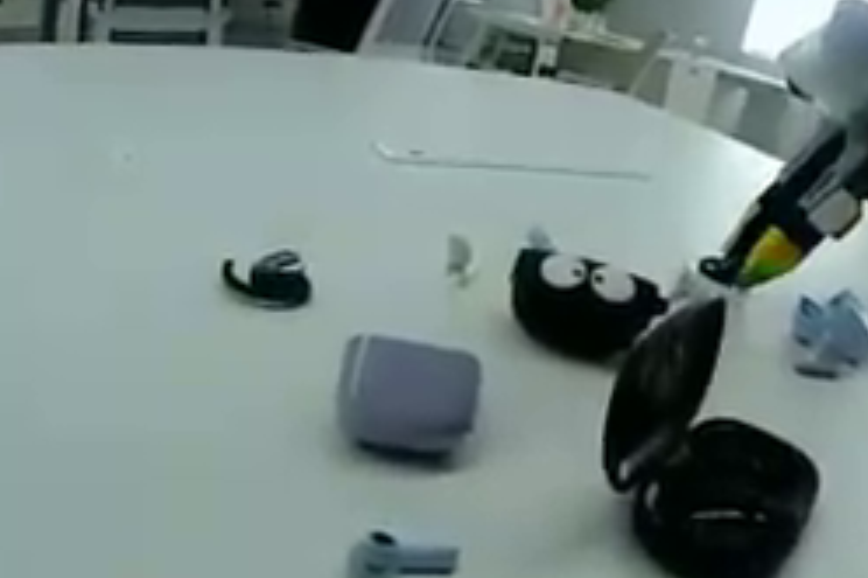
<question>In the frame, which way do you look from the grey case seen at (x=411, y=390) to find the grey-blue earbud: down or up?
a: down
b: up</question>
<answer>a</answer>
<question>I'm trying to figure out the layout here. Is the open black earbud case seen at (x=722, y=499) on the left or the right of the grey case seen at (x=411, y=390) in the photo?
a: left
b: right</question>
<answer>b</answer>
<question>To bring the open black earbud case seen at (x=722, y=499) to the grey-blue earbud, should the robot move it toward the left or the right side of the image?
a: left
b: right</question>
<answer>a</answer>
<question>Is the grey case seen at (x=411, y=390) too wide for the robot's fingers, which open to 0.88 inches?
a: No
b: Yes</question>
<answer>b</answer>
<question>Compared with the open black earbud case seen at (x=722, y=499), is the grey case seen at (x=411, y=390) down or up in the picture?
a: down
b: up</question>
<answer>b</answer>
